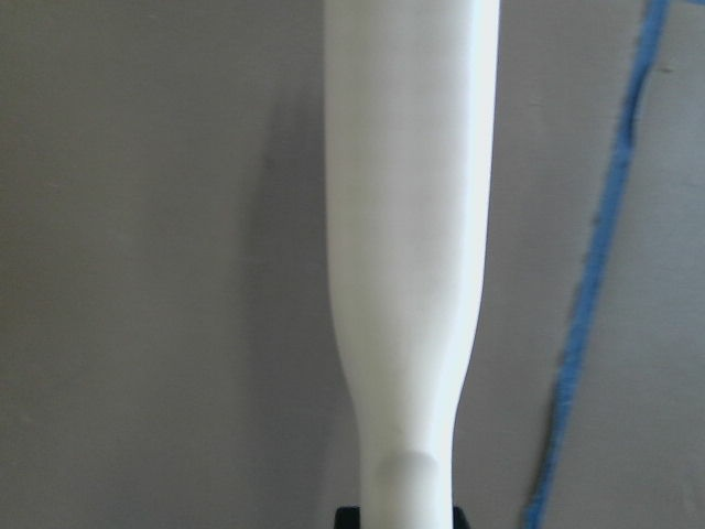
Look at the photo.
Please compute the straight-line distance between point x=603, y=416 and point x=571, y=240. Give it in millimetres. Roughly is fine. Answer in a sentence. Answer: A straight line from point x=603, y=416 to point x=571, y=240 would be 90 millimetres long.
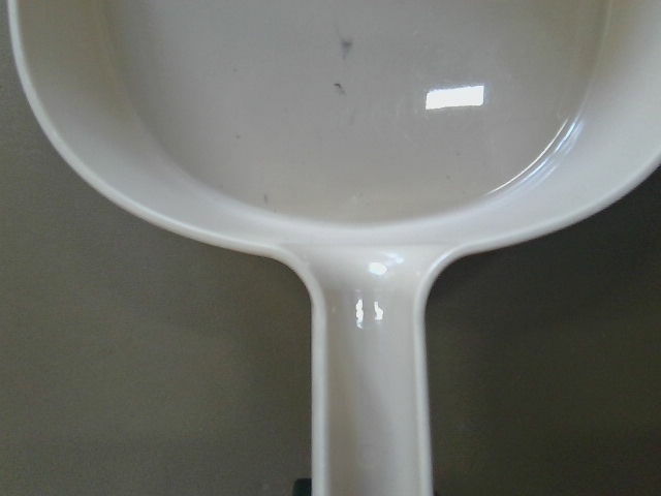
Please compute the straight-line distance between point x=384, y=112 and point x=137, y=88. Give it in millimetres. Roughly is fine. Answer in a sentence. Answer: A straight line from point x=384, y=112 to point x=137, y=88 would be 98 millimetres long.
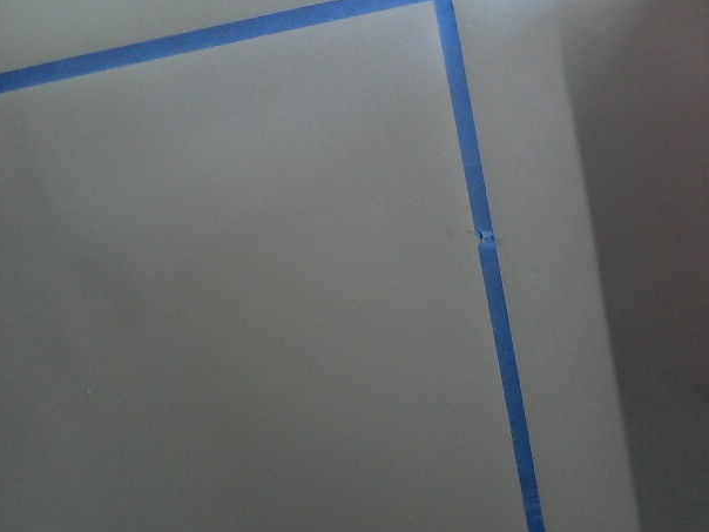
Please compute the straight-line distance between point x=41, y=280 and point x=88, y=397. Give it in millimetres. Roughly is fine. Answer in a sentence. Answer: A straight line from point x=41, y=280 to point x=88, y=397 would be 73 millimetres long.
